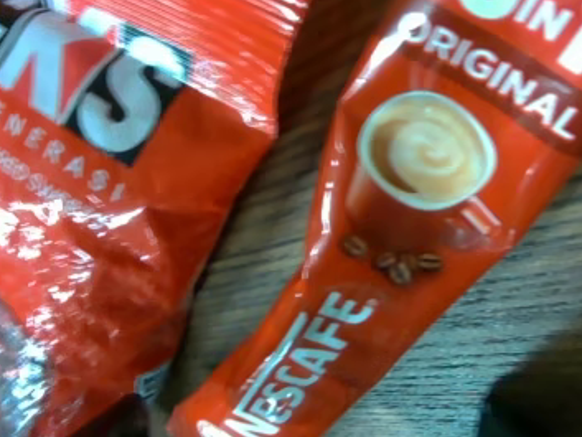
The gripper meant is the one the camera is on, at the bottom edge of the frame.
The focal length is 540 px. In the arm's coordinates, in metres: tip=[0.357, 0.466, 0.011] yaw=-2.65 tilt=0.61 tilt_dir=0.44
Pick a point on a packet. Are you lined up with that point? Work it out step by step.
Packet: at (539, 17)
Spot straight below the gripper: (328, 404)
Offset right in the picture: about 0.027 m
Offset up in the picture: about 0.067 m
Picture right, in the arm's axes = (cos(yaw), sin(yaw)) = (cos(-2.65), sin(-2.65)) = (-0.882, -0.472)
Picture up, in the arm's axes = (-sin(yaw), cos(yaw)) = (0.472, -0.882)
Move = offset right * picture right + offset up * picture up = 0.027 * (-0.882, -0.472) + 0.067 * (0.472, -0.882) = (0.008, -0.072) m
Goal = tip + move = (0.357, 0.466) + (0.008, -0.072) = (0.365, 0.394) m
Distance to move = sqrt(0.008^2 + (-0.072)^2) = 0.072 m
Lined up (within 0.02 m)? 0.072 >= 0.02, so no
